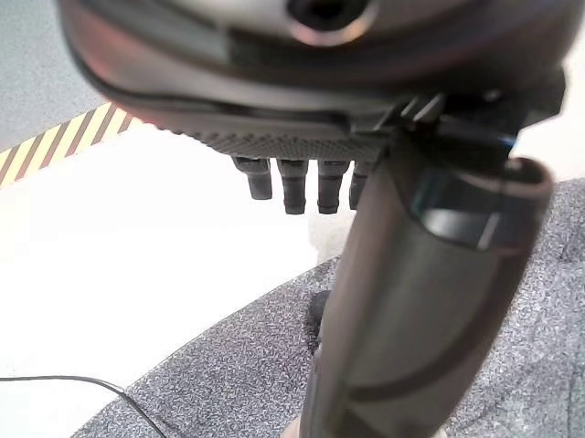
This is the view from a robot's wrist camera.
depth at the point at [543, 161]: 49.9 centimetres
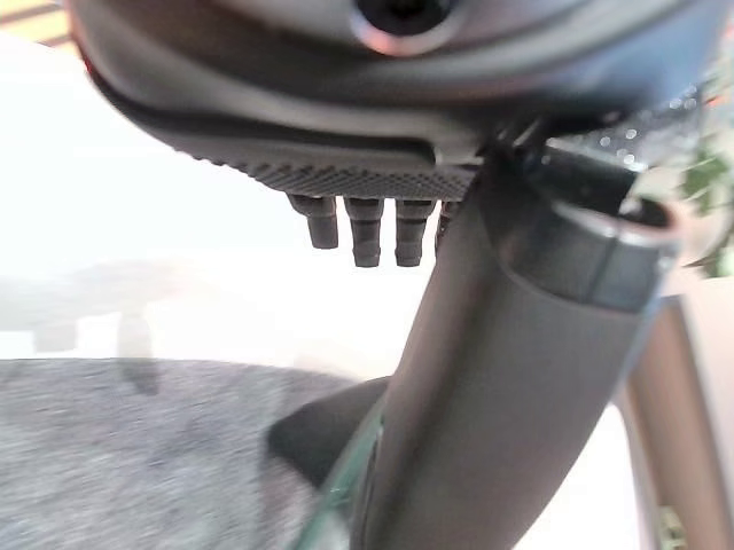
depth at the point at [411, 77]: 4.7 centimetres
